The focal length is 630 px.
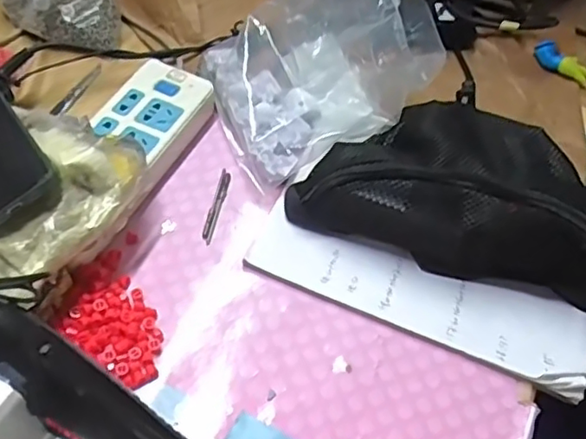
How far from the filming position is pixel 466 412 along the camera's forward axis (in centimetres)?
48.1

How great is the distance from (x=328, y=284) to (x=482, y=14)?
50.6 centimetres

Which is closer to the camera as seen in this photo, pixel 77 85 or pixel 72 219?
pixel 72 219

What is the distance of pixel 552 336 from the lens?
1.702 ft

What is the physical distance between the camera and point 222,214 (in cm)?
57.7

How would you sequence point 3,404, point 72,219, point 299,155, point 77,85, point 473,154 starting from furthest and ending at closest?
1. point 77,85
2. point 299,155
3. point 473,154
4. point 72,219
5. point 3,404

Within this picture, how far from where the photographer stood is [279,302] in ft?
1.727

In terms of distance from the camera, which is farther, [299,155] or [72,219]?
[299,155]

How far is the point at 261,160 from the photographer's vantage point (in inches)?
23.57

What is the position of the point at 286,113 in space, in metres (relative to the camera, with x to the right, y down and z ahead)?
(-0.006, -0.109, 0.644)

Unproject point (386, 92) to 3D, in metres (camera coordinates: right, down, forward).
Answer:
(0.091, -0.123, 0.606)

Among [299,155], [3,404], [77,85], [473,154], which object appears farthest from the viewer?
[77,85]

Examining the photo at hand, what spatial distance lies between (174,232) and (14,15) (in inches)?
14.24

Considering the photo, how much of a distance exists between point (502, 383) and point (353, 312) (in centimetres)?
13.0

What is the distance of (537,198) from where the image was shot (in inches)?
19.80

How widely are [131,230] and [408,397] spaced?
27.6cm

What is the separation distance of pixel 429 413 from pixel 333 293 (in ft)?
0.404

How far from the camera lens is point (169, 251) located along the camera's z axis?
1.801 ft

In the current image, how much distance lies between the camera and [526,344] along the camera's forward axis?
512mm

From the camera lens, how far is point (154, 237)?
0.559 meters

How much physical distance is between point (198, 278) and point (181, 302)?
0.082ft

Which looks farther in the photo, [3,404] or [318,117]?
[318,117]

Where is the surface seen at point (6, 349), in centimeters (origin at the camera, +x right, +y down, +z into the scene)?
(-15.4, 7.0, 34.2)
